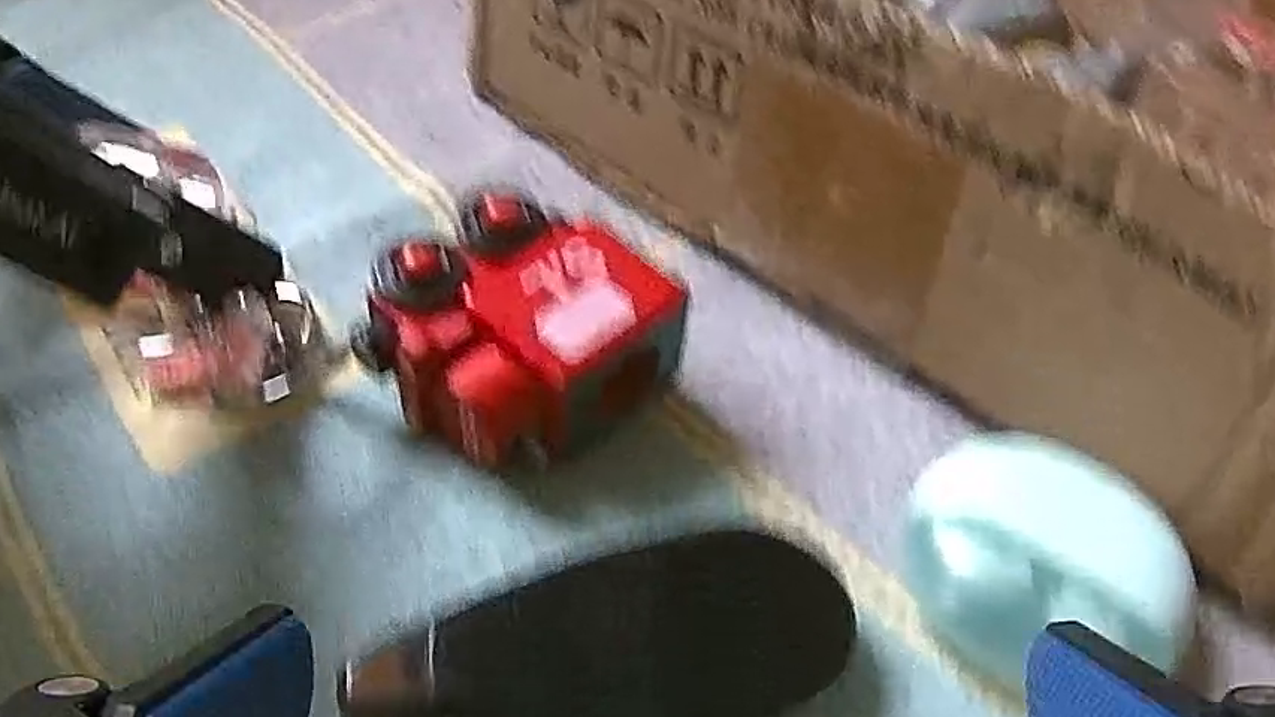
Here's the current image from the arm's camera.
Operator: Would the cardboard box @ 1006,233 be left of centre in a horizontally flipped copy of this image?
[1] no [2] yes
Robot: [2]
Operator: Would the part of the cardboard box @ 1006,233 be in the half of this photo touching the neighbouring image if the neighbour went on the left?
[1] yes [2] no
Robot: [2]
